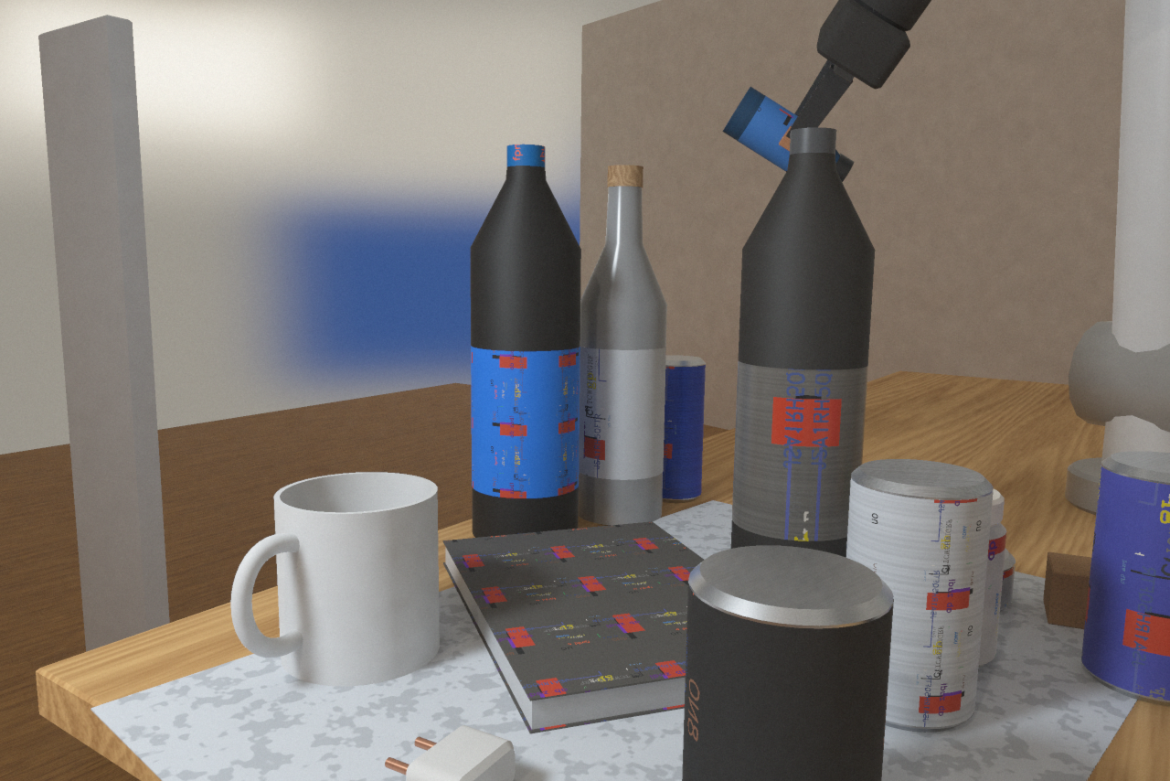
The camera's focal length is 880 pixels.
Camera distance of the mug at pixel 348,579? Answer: About 45.5 cm.
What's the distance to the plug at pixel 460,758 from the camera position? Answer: About 36.1 cm.
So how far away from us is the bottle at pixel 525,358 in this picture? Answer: About 66.7 cm.
